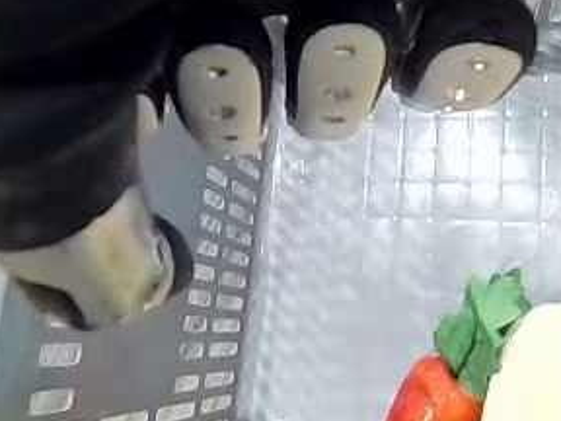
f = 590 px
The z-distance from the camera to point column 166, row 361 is 26.9 centimetres.
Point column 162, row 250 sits 9.9 centimetres from the camera.
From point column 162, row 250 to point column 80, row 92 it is 4.4 centimetres.
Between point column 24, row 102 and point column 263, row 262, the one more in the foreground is point column 24, row 102.
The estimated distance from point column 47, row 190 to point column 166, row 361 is 21.7 centimetres.
